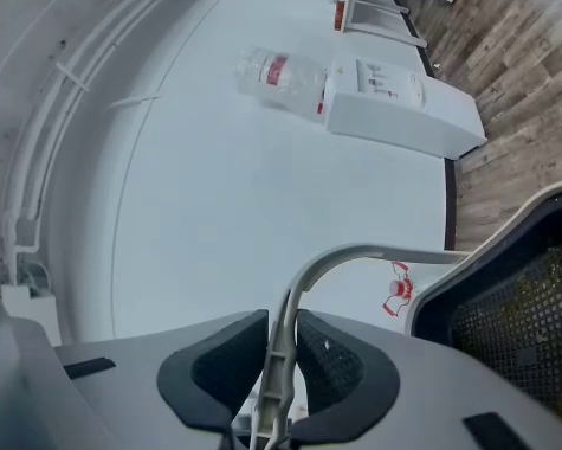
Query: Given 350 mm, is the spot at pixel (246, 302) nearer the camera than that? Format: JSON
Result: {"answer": false}
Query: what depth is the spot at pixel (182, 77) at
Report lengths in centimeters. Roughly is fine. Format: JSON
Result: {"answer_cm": 98}
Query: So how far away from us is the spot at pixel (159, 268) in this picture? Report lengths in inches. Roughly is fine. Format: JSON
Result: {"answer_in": 34}
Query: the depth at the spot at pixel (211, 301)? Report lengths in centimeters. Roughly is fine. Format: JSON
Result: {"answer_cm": 85}
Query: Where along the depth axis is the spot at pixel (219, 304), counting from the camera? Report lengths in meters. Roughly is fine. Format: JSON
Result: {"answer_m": 0.84}
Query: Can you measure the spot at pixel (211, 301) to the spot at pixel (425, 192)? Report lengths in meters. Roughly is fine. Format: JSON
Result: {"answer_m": 1.32}
